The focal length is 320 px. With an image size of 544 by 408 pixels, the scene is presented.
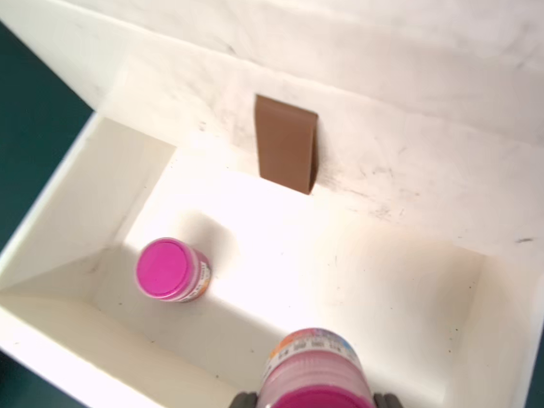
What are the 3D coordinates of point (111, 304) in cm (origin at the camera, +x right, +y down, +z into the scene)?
(-12.2, 7.3, 25.7)

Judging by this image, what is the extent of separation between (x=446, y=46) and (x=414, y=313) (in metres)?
0.196

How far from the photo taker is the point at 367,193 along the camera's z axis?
148mm

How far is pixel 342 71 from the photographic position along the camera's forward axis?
0.311ft

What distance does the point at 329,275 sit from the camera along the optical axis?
0.242 m

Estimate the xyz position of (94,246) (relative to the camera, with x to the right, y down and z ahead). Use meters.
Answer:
(-0.126, 0.030, 0.245)

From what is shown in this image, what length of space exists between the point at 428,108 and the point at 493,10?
3.0cm

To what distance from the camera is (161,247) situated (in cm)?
22.5

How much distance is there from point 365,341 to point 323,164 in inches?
5.54

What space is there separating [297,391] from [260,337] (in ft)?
0.544

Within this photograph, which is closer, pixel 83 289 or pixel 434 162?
pixel 434 162

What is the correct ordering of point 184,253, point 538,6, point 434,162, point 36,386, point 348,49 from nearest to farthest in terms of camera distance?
point 538,6 < point 348,49 < point 434,162 < point 184,253 < point 36,386

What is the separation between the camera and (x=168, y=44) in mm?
121

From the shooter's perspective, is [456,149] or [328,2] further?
[456,149]

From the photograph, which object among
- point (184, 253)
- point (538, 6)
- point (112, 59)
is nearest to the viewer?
point (538, 6)

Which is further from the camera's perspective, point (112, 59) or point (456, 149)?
point (112, 59)

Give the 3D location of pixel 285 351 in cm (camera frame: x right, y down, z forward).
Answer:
(0.4, 4.1, 9.3)

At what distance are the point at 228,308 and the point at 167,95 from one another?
151 millimetres

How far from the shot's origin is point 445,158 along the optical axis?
10.6 cm

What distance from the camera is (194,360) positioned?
0.771 feet

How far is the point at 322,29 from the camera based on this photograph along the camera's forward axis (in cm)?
8.6

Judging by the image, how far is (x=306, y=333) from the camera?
9.6cm

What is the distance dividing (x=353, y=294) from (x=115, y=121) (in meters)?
0.192
